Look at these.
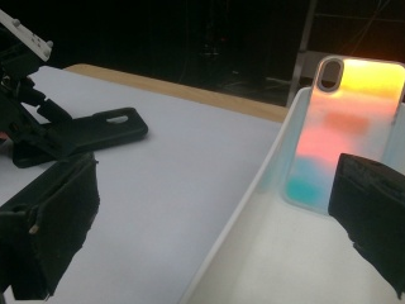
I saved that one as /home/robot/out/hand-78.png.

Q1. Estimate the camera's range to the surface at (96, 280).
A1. 20.6cm

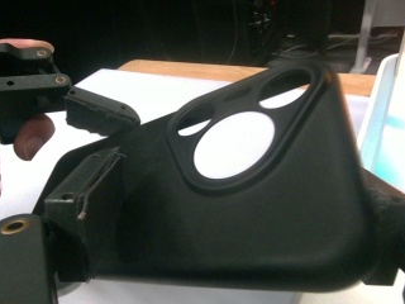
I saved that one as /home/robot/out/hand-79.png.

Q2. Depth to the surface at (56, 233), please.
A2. 7.2cm

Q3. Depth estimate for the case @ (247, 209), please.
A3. 7.1cm

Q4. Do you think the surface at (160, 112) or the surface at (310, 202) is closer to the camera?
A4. the surface at (310, 202)

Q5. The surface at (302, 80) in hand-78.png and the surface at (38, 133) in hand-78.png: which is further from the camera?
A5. the surface at (302, 80) in hand-78.png

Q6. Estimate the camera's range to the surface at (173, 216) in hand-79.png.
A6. 7.8cm

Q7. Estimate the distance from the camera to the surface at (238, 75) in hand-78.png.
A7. 209.3cm

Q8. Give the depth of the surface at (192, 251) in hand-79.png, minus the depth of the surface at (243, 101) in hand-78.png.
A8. -42.8cm

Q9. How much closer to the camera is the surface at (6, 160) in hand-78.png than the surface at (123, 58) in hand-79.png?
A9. 116.2cm

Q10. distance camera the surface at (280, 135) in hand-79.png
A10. 7.3cm

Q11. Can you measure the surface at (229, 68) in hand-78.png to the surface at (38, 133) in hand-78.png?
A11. 199.3cm

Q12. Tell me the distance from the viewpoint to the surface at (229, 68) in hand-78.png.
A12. 213.7cm

